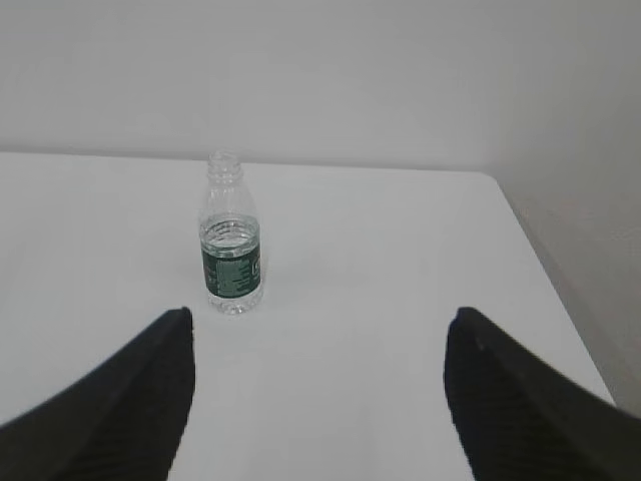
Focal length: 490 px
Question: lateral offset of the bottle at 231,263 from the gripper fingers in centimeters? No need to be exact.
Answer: 8 cm left.

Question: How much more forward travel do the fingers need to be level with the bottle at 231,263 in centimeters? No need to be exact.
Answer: About 32 cm.

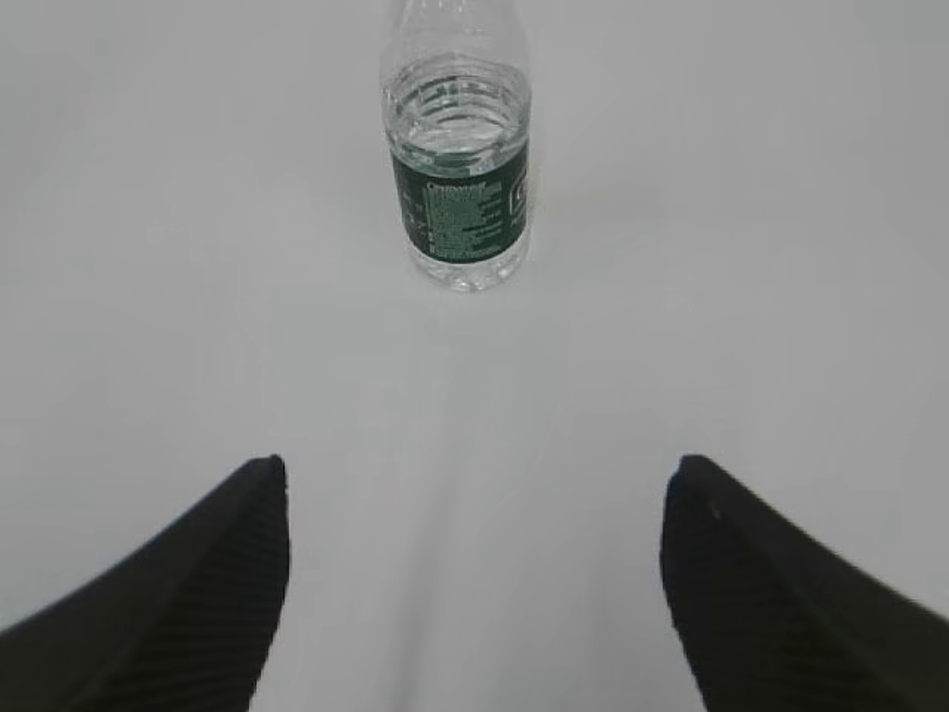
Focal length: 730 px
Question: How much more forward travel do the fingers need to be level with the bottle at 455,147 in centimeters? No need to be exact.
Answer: About 18 cm.

